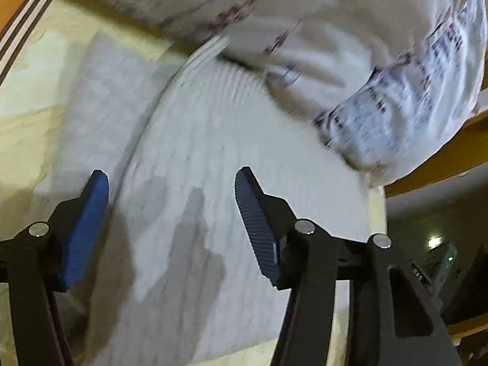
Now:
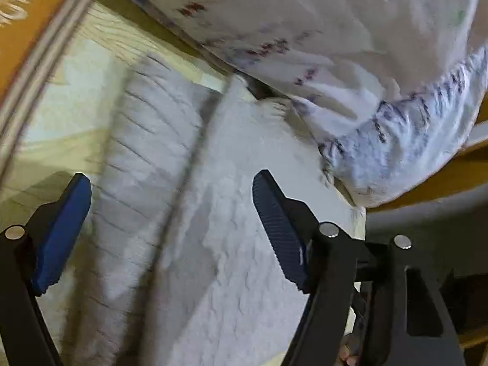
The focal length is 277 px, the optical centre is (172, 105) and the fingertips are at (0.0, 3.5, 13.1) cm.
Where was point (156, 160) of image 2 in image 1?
[110, 135]
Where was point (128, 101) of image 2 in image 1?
[84, 80]
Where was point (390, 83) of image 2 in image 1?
[374, 44]
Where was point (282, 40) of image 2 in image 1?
[235, 7]
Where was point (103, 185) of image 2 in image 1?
[62, 157]
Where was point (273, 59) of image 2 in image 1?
[234, 30]
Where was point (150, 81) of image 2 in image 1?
[102, 60]
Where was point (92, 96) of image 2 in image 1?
[52, 77]
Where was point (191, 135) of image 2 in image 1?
[145, 110]
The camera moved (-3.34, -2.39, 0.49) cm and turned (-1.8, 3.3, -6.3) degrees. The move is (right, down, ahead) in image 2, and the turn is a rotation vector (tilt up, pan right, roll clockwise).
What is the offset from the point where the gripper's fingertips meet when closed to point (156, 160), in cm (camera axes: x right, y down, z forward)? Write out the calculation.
Match in image 1: (110, 135)
Lens distortion: small
With the camera's turn undone = (110, 135) rotated by (1.8, -3.3, 6.3) degrees = (91, 119)
Disparity in x = 91 - 156 = -65 px
Pixels from centre = 91 - 172 = -81 px
Depth = (focal length · move right - pixels from centre · move ahead) / disparity = (277 · (-3.34) - (-81) · 0.49) / (-65) = (-925.18 - (-39.69)) / (-65) = -885.49 / (-65) = 13.6 cm
Right of the camera = (x - centre x) · depth / focal length = (156 - 172) · 13.6 / 277 = -0.8 cm
Down from the camera = (y - centre y) · depth / focal length = (160 - 105) · 13.6 / 277 = 2.7 cm
Offset = (right, down, depth) - fingertips = (-0.8, 2.7, 13.6) - (0.0, 3.5, 13.1) = (-0.8, -0.8, 0.5) cm
Between the fingers? maybe
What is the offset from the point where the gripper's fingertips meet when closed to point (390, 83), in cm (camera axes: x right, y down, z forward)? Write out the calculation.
Match in image 1: (374, 44)
Lens distortion: too large to triangulate
Depth ≈ 22.7 cm
Right of the camera ≈ 23.3 cm
Down from the camera ≈ -2.3 cm
Offset = (right, down, depth) - fingertips = (23.3, -2.3, 22.7) - (0.0, 3.5, 13.1) = (23.3, -5.8, 9.6) cm
Between the fingers? no
